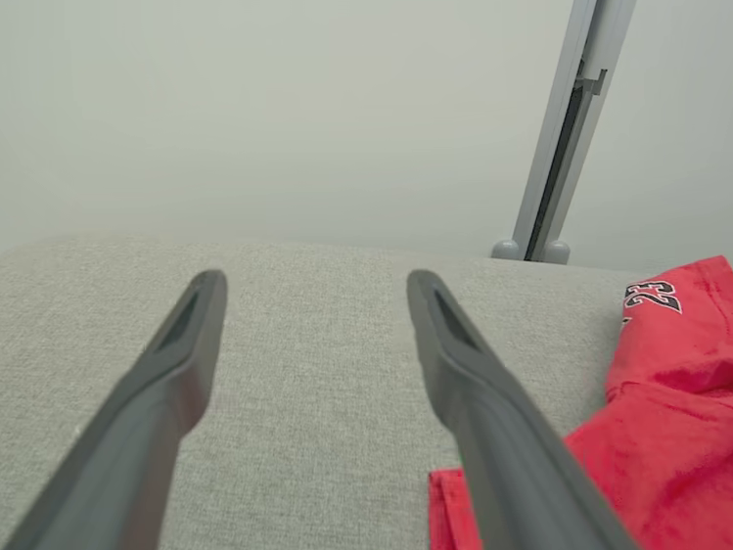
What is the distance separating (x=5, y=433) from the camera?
0.219m

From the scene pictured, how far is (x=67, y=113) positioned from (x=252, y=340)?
0.676 meters

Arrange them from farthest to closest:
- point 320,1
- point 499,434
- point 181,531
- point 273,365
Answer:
point 320,1 > point 273,365 > point 181,531 > point 499,434

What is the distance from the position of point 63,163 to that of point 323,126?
45.9 centimetres

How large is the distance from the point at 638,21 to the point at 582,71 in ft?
0.294

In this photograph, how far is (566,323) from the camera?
359mm

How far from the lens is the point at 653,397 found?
238 mm

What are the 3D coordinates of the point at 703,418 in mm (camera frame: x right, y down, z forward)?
(158, 67, 227)

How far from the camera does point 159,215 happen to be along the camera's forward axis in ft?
2.700

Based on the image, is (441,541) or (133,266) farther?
(133,266)

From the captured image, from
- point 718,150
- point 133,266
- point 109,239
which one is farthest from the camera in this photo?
point 718,150

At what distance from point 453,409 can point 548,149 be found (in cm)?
75.8

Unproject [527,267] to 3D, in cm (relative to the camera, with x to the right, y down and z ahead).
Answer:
(15.0, -0.7, 45.4)

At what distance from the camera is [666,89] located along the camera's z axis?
0.712 m

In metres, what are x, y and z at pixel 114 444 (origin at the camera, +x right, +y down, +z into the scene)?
(-0.036, 0.024, 0.064)

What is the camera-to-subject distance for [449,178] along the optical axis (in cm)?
77.6

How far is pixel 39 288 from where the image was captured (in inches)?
13.61

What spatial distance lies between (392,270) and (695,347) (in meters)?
0.220

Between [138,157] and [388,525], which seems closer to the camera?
[388,525]

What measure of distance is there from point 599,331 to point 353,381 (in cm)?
19.2

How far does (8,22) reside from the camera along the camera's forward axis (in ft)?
2.209

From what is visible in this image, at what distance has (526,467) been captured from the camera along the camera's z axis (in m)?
0.064

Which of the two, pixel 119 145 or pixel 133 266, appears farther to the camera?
pixel 119 145
